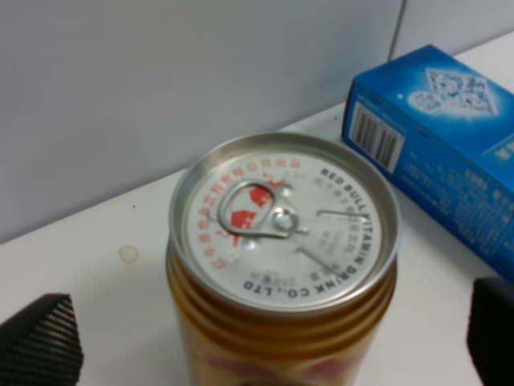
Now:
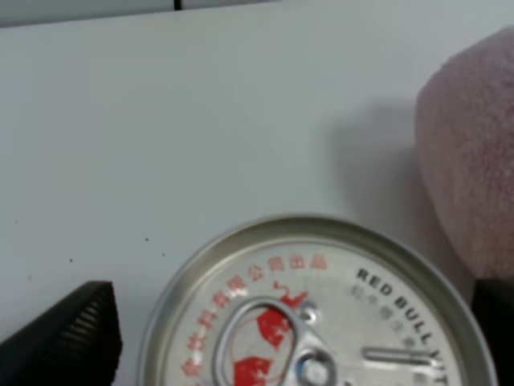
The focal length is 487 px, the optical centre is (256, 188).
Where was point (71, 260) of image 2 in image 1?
out of view
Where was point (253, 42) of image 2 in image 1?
out of view
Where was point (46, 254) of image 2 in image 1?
out of view
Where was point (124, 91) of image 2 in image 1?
out of view
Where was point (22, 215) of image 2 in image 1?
out of view
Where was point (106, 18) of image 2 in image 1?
out of view
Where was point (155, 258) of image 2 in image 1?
out of view
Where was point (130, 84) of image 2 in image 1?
out of view
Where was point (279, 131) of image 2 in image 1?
out of view
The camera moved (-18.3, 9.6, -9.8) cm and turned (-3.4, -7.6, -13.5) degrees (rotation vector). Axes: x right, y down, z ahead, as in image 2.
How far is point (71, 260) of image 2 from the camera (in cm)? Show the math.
In image 1: out of view, so can't triangulate
Estimated depth ~ 17.6 cm
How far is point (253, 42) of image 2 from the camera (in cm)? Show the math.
In image 1: out of view, so can't triangulate
Estimated depth ~ 28.1 cm
